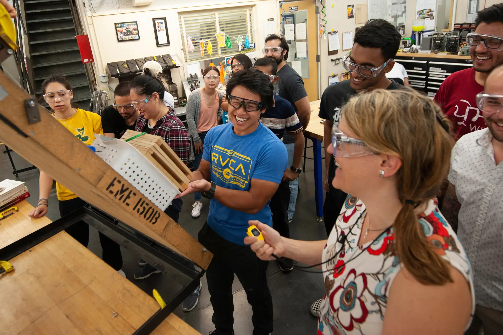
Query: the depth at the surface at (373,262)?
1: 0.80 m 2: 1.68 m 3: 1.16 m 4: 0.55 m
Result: 3
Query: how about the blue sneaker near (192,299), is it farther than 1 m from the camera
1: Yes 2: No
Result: 1
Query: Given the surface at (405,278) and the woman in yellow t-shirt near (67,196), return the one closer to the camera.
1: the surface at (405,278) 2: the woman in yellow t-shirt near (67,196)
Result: 1
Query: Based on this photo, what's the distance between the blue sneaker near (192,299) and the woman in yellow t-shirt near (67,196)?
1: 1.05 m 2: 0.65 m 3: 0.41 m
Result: 1
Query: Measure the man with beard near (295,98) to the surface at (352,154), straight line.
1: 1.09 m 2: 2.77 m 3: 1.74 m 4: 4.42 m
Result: 3
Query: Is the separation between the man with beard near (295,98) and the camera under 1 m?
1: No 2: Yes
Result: 1
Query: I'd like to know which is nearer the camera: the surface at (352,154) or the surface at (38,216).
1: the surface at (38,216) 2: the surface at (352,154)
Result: 2
